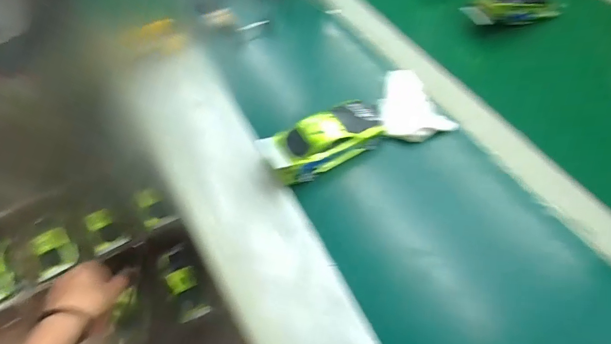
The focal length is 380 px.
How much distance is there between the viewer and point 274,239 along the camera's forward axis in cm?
35.3

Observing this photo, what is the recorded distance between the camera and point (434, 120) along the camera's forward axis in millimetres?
413

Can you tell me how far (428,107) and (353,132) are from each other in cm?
10.4

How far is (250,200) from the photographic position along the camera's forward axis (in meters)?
0.371

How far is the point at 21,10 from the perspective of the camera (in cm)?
80.2

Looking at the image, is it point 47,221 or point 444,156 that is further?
point 47,221

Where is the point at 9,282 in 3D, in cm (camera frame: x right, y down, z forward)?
(-41.6, 15.5, 54.0)

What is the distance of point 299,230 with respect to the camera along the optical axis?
0.358 meters

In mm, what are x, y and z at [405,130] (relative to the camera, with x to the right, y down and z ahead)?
(106, -44, 408)

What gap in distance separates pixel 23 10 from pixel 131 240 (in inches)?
23.70

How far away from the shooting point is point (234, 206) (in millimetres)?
369

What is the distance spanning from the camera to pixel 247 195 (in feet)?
1.223

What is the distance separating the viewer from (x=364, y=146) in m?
0.401

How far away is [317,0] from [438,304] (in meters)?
0.454

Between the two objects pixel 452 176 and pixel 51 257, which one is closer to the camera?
pixel 452 176

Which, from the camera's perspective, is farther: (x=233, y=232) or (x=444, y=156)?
(x=444, y=156)

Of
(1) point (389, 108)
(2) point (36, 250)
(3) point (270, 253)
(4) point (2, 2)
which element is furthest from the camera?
(4) point (2, 2)

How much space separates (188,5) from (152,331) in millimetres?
439

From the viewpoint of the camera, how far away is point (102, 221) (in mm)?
590

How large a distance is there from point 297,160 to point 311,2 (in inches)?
11.08

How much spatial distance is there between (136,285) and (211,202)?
0.244 metres

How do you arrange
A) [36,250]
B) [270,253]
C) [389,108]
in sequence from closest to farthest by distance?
[270,253], [389,108], [36,250]

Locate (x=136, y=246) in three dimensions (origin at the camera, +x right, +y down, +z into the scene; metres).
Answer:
(-0.245, 0.107, 0.558)
